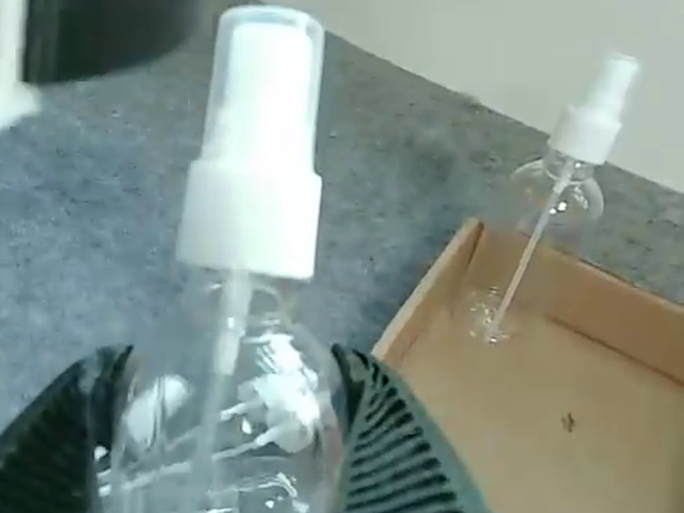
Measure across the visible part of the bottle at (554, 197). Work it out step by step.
Physical size ≈ 14.7 cm
Edges: (474, 336), (634, 61)
Size in pixels = sqrt((634 - 474)^2 + (336 - 61)^2) = 318 px
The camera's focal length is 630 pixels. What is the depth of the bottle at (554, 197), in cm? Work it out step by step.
Distance = focal length * physical size / size in pixels = 630 * 14.7 / 318 = 29.1 cm
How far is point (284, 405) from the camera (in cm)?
10.5
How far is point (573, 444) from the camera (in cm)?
27.9
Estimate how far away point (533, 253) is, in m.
0.281
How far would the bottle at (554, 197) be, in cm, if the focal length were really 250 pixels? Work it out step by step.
Distance = focal length * physical size / size in pixels = 250 * 14.7 / 318 = 11.6 cm
